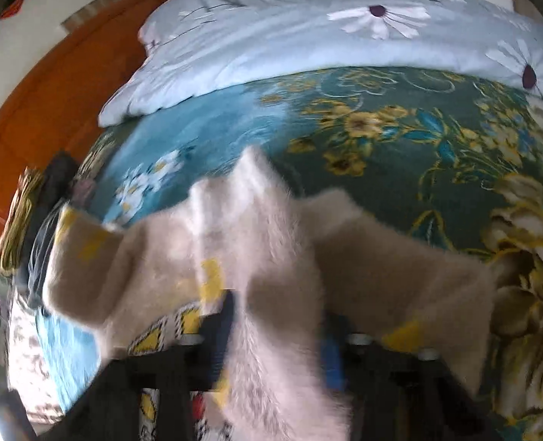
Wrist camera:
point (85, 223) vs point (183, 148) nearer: point (85, 223)
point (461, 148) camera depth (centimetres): 16
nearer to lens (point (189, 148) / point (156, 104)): point (189, 148)
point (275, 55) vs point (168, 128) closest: point (275, 55)
